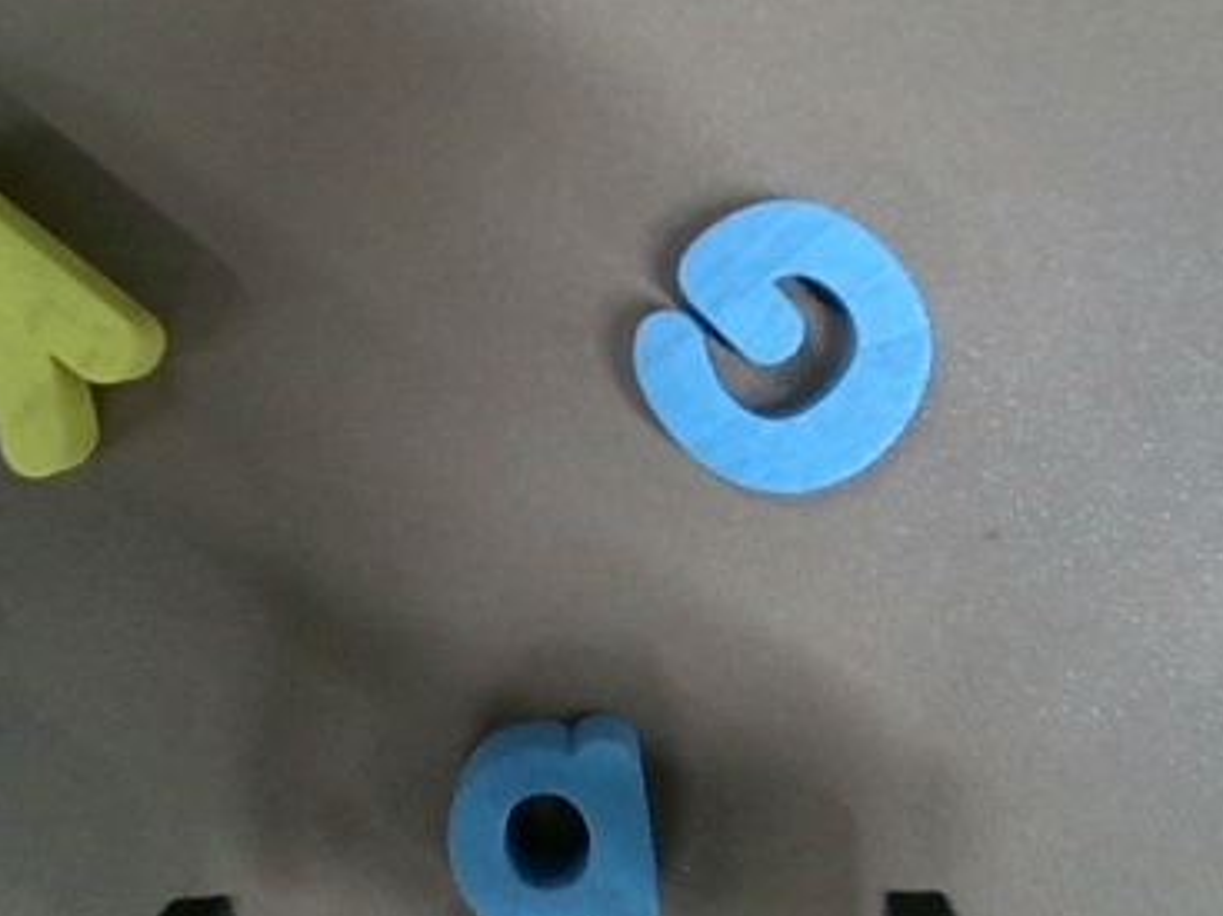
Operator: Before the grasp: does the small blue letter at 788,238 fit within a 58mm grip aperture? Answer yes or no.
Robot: Yes
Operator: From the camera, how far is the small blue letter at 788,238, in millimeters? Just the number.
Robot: 141
